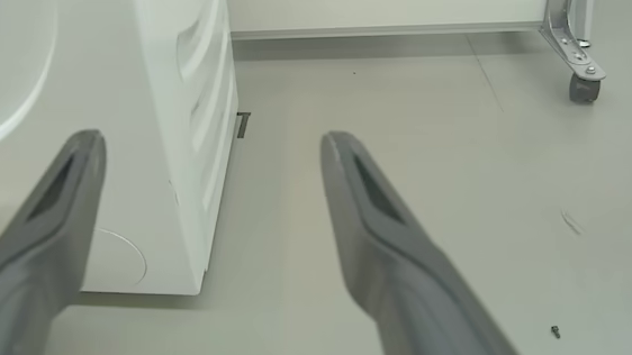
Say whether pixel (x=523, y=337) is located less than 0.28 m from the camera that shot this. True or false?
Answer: false
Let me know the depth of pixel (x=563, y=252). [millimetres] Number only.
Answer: 675
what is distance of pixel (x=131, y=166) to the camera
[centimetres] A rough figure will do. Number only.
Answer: 49
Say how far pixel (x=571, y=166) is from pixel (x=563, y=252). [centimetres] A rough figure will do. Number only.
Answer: 17
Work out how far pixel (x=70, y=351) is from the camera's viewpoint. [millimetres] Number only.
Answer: 559
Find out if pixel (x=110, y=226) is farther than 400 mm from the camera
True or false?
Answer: true
